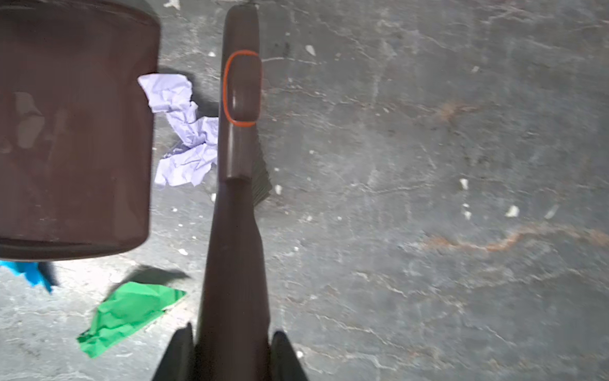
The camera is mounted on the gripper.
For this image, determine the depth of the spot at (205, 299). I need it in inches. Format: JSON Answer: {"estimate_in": 3.7}
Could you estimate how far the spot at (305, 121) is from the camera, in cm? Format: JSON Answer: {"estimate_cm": 27.5}
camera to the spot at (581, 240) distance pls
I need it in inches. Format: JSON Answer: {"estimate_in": 13.7}
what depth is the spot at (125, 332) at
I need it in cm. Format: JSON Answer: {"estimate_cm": 24.7}
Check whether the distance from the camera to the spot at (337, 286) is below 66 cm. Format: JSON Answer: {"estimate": true}
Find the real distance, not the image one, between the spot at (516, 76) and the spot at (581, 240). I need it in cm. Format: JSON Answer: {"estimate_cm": 13.8}
